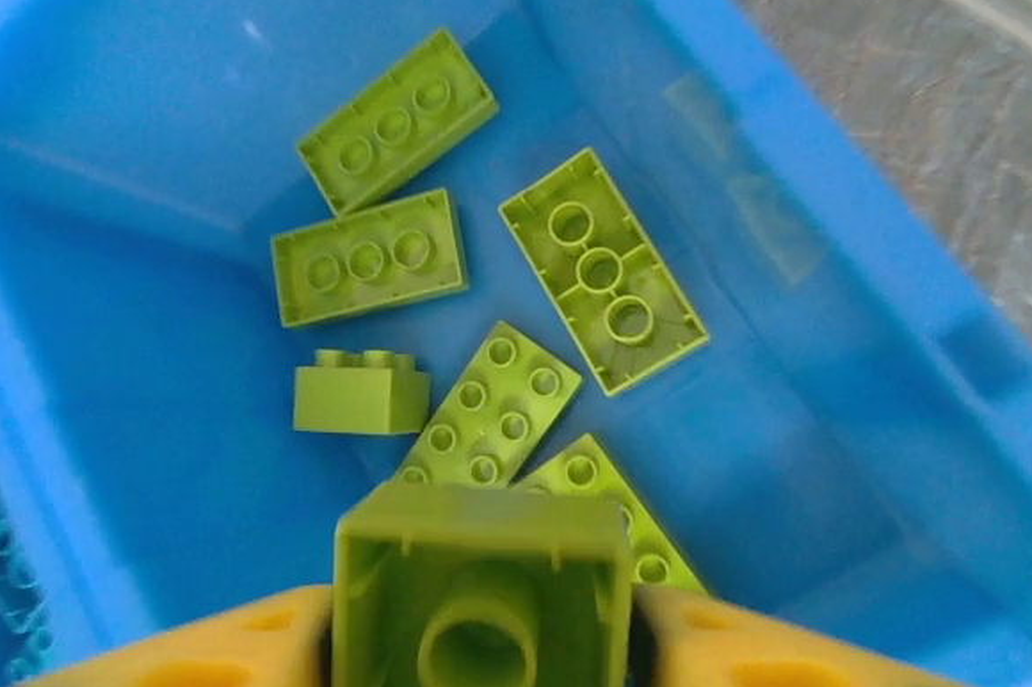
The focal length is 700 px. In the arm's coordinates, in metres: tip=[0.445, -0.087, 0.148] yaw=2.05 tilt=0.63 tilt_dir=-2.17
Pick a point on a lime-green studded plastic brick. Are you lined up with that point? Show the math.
Lime-green studded plastic brick: at (483, 600)
Going straight down, the gripper lands at: (490, 617)
Error right in the picture ≈ 0.005 m
Error up in the picture ≈ 0.007 m
Picture right, in the arm's axes = (cos(yaw), sin(yaw)) = (cos(2.05), sin(2.05)) = (-0.461, 0.887)
Picture up, in the arm's axes = (-sin(yaw), cos(yaw)) = (-0.887, -0.461)
Move = error right · picture right + error up · picture up = 0.005 · (-0.461, 0.887) + 0.007 · (-0.887, -0.461) = (-0.009, 0.001) m
Target = tip + move = (0.445, -0.087) + (-0.009, 0.001) = (0.436, -0.086) m
Length of the move = √((-0.009)² + 0.001²) = 0.009 m
Lined up (within 0.02 m)? 0.009 < 0.02, so yes
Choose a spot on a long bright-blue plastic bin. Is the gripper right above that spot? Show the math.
Long bright-blue plastic bin: at (842, 460)
Going straight down, the gripper lands at: (490, 617)
Error right in the picture ≈ 0.060 m
Error up in the picture ≈ 0.016 m
Picture right, in the arm's axes = (cos(yaw), sin(yaw)) = (cos(2.05), sin(2.05)) = (-0.461, 0.887)
Picture up, in the arm's axes = (-sin(yaw), cos(yaw)) = (-0.887, -0.461)
Move = error right · picture right + error up · picture up = 0.060 · (-0.461, 0.887) + 0.016 · (-0.887, -0.461) = (-0.042, 0.046) m
Target = tip + move = (0.445, -0.087) + (-0.042, 0.046) = (0.403, -0.041) m
Length of the move = √((-0.042)² + 0.046²) = 0.062 m
Lined up (within 0.02 m)? 0.062 ≥ 0.02, so no
